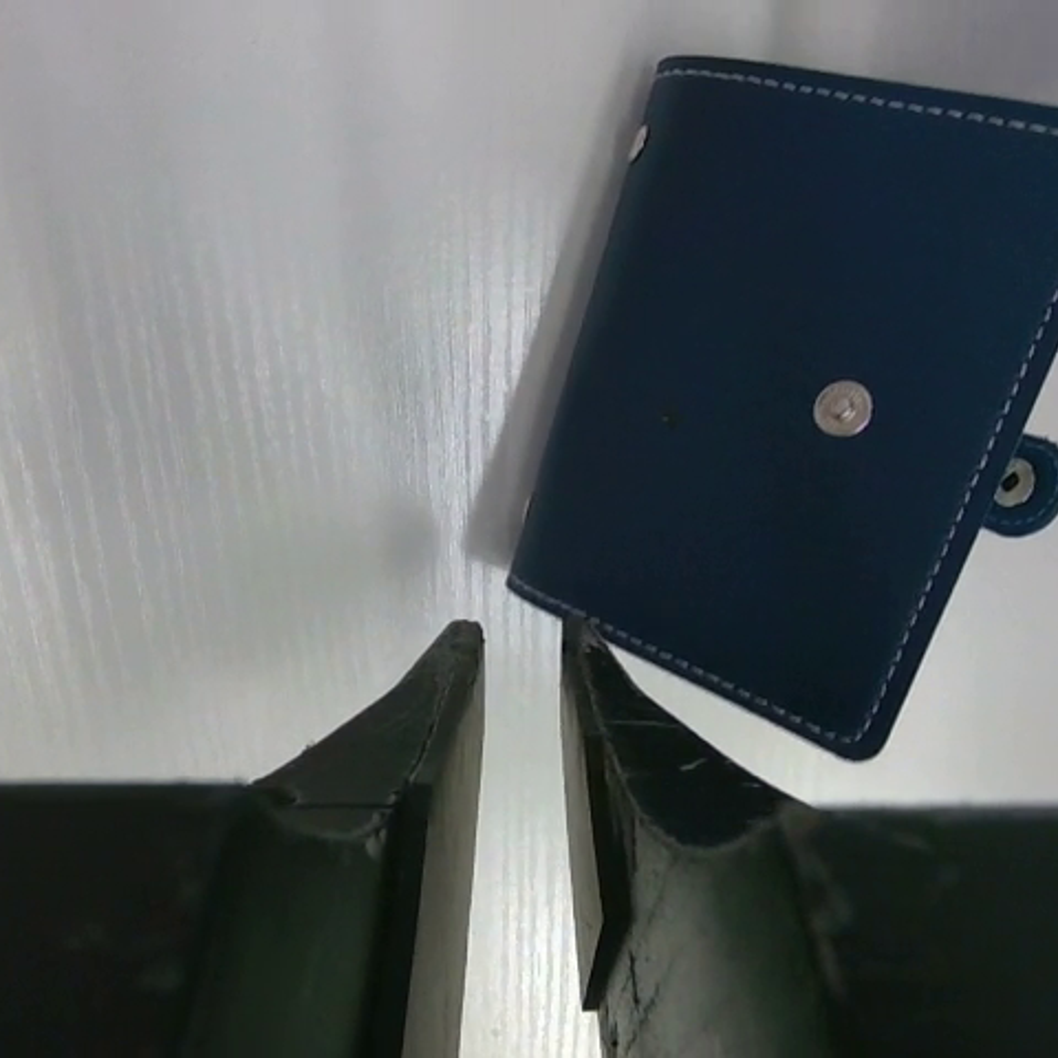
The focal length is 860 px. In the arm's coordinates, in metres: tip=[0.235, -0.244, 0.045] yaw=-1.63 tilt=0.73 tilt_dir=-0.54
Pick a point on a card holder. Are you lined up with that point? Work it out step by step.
Card holder: pixel (847, 263)
Where the gripper would land, going straight down: (458, 586)
Error right in the picture ~ 0.054 m
Error up in the picture ~ 0.063 m
Picture right, in the arm's axes = (cos(yaw), sin(yaw)) = (cos(-1.63), sin(-1.63)) = (-0.059, -0.998)
Picture up, in the arm's axes = (-sin(yaw), cos(yaw)) = (0.998, -0.059)
Move = error right * picture right + error up * picture up = 0.054 * (-0.059, -0.998) + 0.063 * (0.998, -0.059) = (0.060, -0.058) m
New position = tip + move = (0.235, -0.244) + (0.060, -0.058) = (0.295, -0.302) m
Length of the move = sqrt(0.060**2 + (-0.058)**2) = 0.083 m
Lined up (within 0.02 m)? 0.083 >= 0.02, so no
